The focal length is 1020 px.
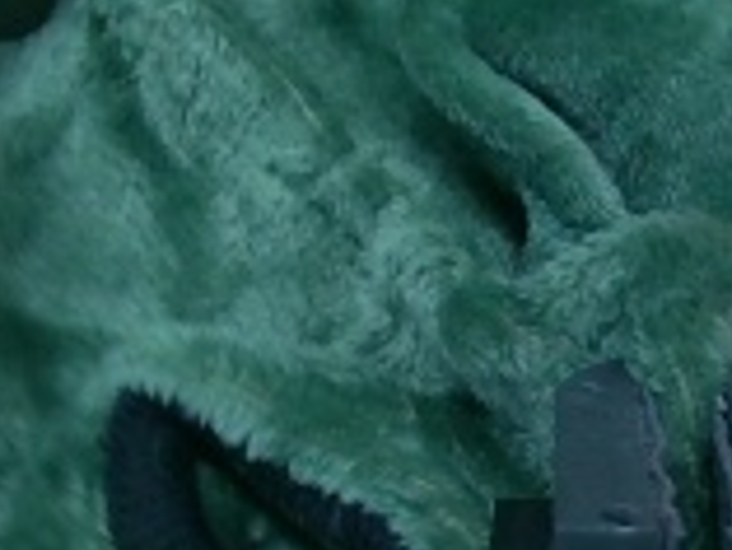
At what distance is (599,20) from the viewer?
139mm

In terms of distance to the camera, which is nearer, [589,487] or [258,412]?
[589,487]

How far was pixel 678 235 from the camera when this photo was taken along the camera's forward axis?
102 mm

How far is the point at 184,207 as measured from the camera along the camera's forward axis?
147mm

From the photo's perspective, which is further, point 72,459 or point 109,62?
point 109,62

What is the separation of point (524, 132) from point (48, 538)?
0.069m

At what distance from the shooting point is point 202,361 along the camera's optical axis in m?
0.115

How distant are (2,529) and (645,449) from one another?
7.2 centimetres

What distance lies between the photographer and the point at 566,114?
137mm

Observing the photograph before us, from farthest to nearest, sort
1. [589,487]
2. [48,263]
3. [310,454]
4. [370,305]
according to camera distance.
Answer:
[48,263] > [370,305] > [310,454] > [589,487]

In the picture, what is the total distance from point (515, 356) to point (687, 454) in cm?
2.1

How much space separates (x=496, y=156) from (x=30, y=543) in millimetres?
69

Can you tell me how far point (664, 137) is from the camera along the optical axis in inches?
4.91

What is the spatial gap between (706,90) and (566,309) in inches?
1.62

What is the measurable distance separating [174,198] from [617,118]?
0.200 feet

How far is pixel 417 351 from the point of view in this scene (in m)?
0.114

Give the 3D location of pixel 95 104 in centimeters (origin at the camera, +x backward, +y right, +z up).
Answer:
(-15.6, -3.6, 2.3)

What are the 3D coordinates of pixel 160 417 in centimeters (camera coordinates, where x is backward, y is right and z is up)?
(-11.3, -2.1, -1.5)

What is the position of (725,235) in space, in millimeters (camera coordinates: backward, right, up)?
(-105, 39, 5)

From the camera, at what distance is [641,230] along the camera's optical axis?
0.339 feet

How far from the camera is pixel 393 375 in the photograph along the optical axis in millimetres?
114

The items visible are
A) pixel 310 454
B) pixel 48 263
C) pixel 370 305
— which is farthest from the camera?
pixel 48 263
